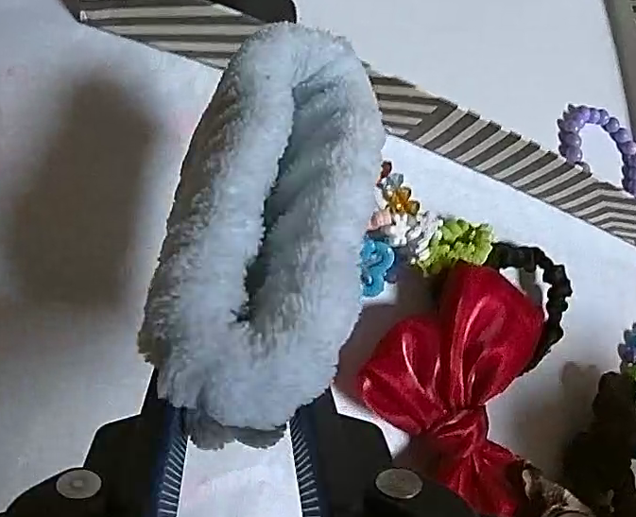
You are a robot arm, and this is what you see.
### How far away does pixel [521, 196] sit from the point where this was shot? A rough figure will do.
Roughly 27 cm.

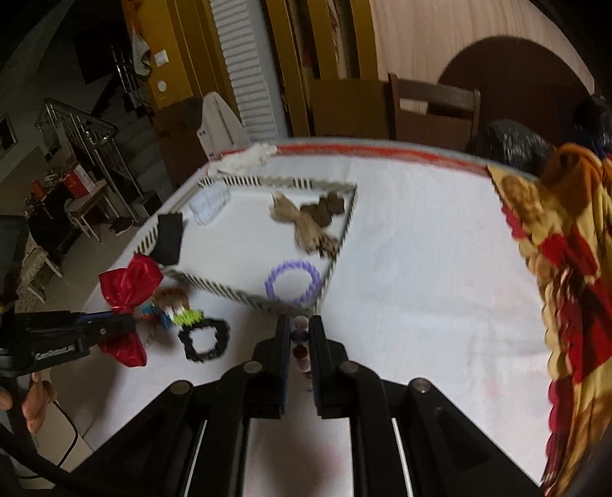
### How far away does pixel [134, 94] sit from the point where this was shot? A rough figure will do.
Roughly 220 cm.

